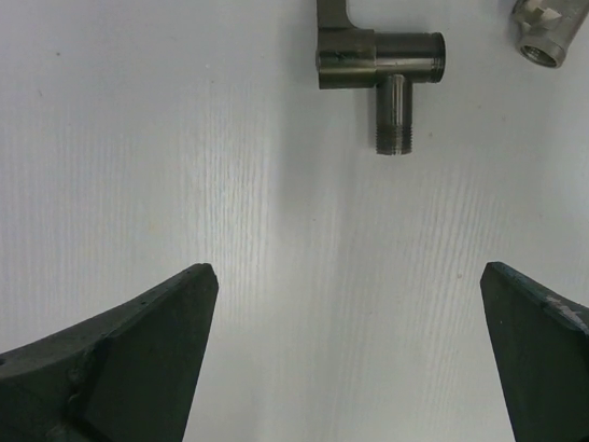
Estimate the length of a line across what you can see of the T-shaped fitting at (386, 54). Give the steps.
Physical span ≈ 6.5 cm
Endpoints: (316, 54), (445, 54)
Span in the image = 445 - 316 = 129 px
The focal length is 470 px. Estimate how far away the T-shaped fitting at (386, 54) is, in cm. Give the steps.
Distance from the camera = focal length × physical span / span in the image = 470 × 6.5 / 129 = 23.7 cm
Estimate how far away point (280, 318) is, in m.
0.280
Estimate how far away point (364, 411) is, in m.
0.295
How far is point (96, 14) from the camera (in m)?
0.240
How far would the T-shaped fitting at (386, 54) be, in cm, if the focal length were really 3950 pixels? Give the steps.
Distance from the camera = focal length × physical span / span in the image = 3950 × 6.5 / 129 = 199.0 cm
